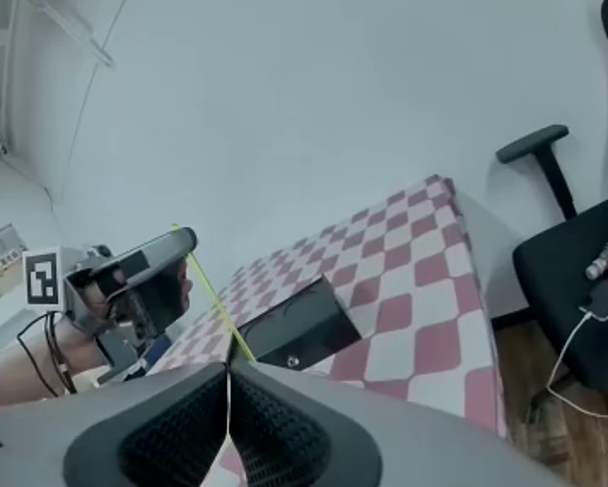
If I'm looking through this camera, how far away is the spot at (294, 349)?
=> 17.4 inches
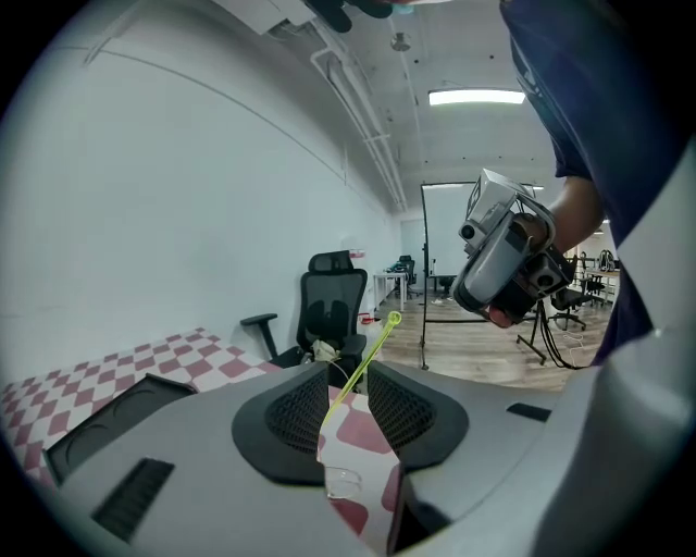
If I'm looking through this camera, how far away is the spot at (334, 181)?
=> 70.6 inches
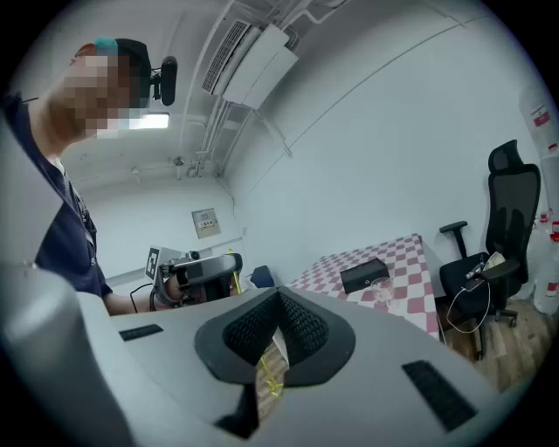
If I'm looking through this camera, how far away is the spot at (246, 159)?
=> 85.3 inches
